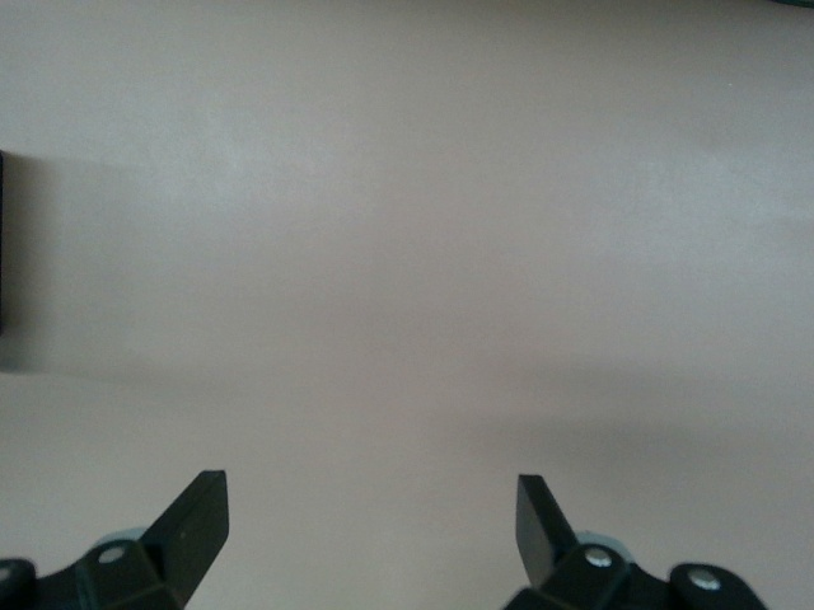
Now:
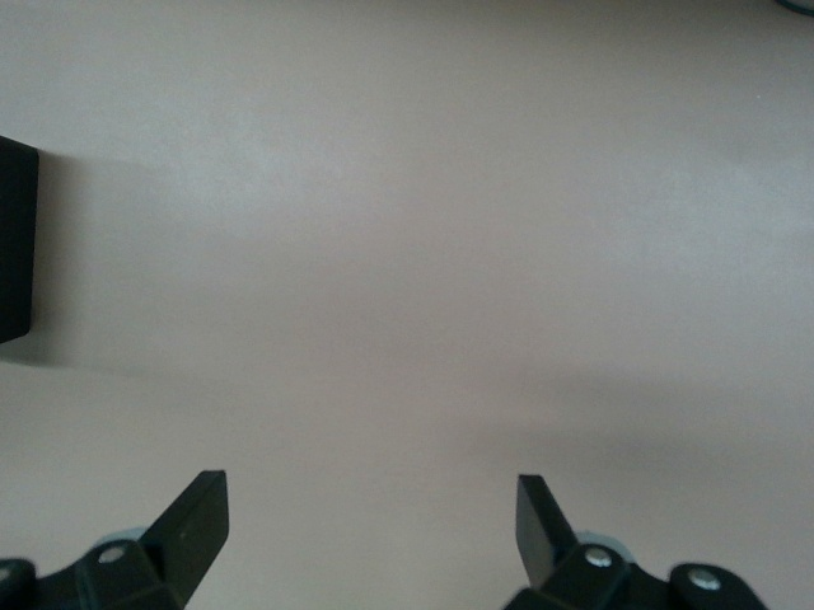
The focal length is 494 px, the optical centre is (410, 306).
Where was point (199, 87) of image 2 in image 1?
[165, 84]
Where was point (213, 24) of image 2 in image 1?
[177, 19]
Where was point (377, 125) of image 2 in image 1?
[348, 119]
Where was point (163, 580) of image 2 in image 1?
on the gripper
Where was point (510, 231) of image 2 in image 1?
[485, 225]
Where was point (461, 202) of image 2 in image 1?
[435, 196]
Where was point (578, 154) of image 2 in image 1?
[551, 145]
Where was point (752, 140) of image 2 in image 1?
[725, 128]
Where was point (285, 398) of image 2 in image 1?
[263, 398]
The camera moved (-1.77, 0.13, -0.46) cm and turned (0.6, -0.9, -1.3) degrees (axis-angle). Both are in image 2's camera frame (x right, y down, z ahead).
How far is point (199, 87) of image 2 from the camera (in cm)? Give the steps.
Same point in image 1: (165, 84)
Lens distortion: small
Corrected for the turn = (165, 84) rotated by (-0.6, 0.9, 1.3) degrees = (181, 86)
Disparity in x = 181 - 199 = -18 px
Pixels from centre = 181 - 410 = -229 px
Depth = (focal length · move right - pixels from centre · move ahead) / disparity = (494 · (-1.77) - (-229) · (-0.46)) / (-18) = (-874.38 - 105.34) / (-18) = -979.72 / (-18) = 54.4 cm
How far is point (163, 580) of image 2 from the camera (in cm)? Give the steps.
Same point in image 1: it moves with the camera, so can't triangulate
Depth ≈ 11.8 cm
